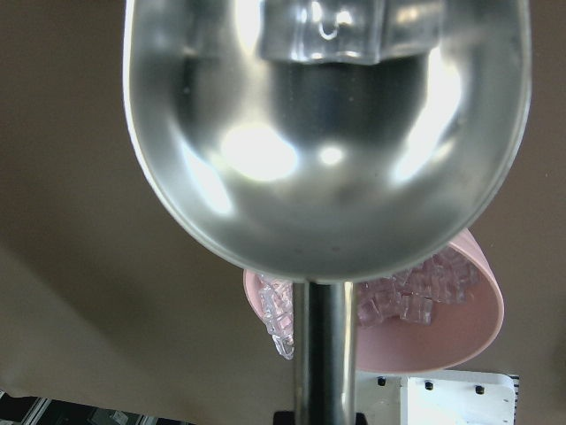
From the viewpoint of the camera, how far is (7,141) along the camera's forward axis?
1.426 feet

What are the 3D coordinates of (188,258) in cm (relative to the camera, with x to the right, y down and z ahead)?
(-11.6, 5.7, 49.7)

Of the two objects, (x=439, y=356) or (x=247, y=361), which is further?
(x=247, y=361)

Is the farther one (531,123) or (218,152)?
(531,123)

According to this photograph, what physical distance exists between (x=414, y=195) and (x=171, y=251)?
431 mm

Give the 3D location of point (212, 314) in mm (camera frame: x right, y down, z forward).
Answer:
(-99, 143, 566)

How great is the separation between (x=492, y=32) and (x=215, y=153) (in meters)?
0.079

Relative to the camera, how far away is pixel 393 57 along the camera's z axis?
11.3cm

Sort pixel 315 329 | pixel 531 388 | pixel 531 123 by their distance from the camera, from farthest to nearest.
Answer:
1. pixel 531 388
2. pixel 531 123
3. pixel 315 329

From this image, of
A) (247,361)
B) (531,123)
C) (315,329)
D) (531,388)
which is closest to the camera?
(315,329)

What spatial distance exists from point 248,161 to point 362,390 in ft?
1.772

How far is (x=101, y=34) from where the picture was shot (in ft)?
1.066

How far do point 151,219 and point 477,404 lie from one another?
18.32 inches

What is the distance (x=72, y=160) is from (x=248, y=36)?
38.0cm

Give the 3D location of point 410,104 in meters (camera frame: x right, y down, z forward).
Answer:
(0.035, -0.029, 0.112)

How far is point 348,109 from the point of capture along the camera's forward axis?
0.376 ft

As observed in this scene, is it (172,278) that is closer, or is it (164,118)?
(164,118)

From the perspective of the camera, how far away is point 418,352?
0.371 meters

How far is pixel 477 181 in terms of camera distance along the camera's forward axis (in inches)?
3.96

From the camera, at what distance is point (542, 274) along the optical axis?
37.9 centimetres

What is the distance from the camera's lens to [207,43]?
4.36 inches

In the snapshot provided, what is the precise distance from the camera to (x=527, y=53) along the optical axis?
0.104m

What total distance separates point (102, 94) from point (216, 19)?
11.73 inches
